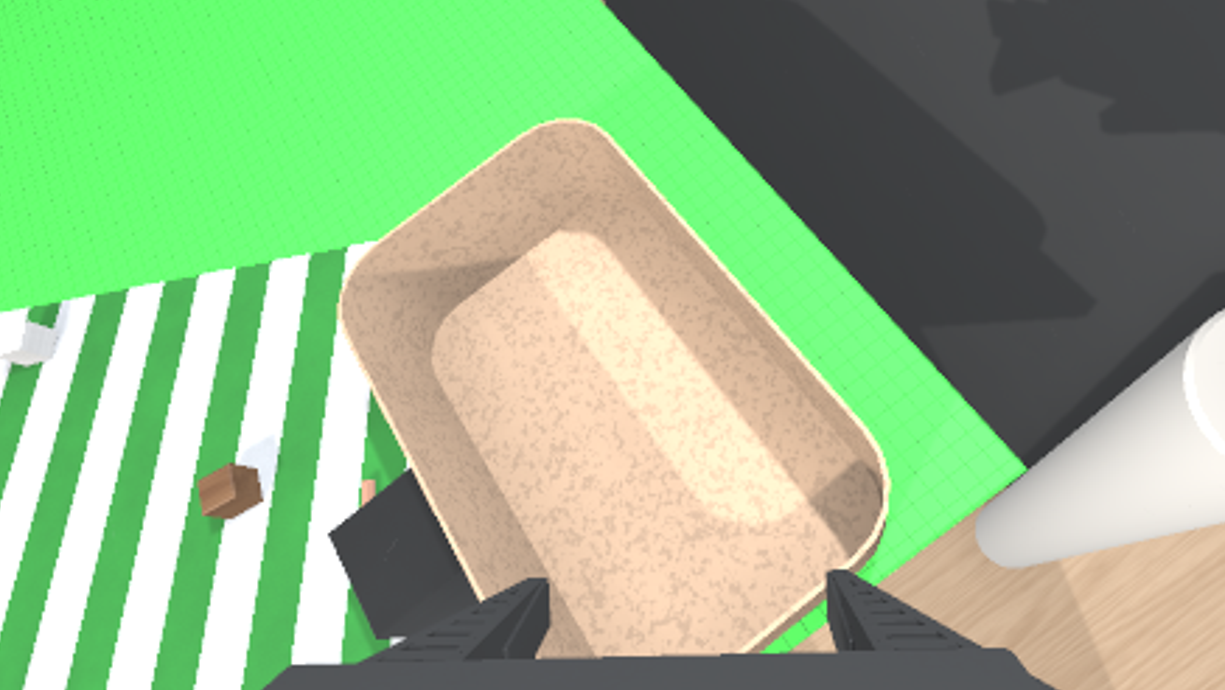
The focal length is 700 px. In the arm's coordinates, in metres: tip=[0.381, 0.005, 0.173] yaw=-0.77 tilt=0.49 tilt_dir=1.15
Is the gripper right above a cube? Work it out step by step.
Cube: pixel (231, 492)
Where the gripper would land: (791, 599)
Offset right in the picture ~ -0.311 m
Offset up in the picture ~ 0.063 m
Picture right, in the arm's axes = (cos(yaw), sin(yaw)) = (cos(-0.77), sin(-0.77)) = (0.718, -0.696)
Picture up, in the arm's axes = (-sin(yaw), cos(yaw)) = (0.696, 0.718)
Move = offset right * picture right + offset up * picture up = -0.311 * (0.718, -0.696) + 0.063 * (0.696, 0.718) = (-0.179, 0.262) m
Goal = tip + move = (0.381, 0.005) + (-0.179, 0.262) = (0.202, 0.267) m
Length of the move = sqrt((-0.179)**2 + 0.262**2) = 0.317 m
Lined up (within 0.02 m)? 0.317 >= 0.02, so no
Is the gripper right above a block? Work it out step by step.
Block: pixel (402, 562)
Where the gripper would land: (791, 599)
Offset right in the picture ~ -0.171 m
Offset up in the picture ~ 0.020 m
Picture right, in the arm's axes = (cos(yaw), sin(yaw)) = (cos(-0.77), sin(-0.77)) = (0.718, -0.696)
Picture up, in the arm's axes = (-sin(yaw), cos(yaw)) = (0.696, 0.718)
Move = offset right * picture right + offset up * picture up = -0.171 * (0.718, -0.696) + 0.020 * (0.696, 0.718) = (-0.109, 0.133) m
Goal = tip + move = (0.381, 0.005) + (-0.109, 0.133) = (0.272, 0.138) m
Length of the move = sqrt((-0.109)**2 + 0.133**2) = 0.172 m
Lined up (within 0.02 m)? 0.172 >= 0.02, so no
